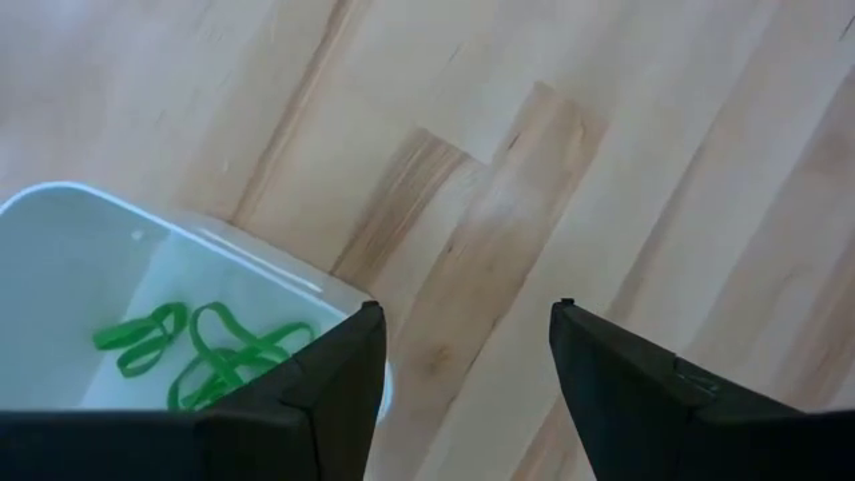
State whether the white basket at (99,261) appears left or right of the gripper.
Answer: left
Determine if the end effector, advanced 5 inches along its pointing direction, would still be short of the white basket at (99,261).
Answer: No
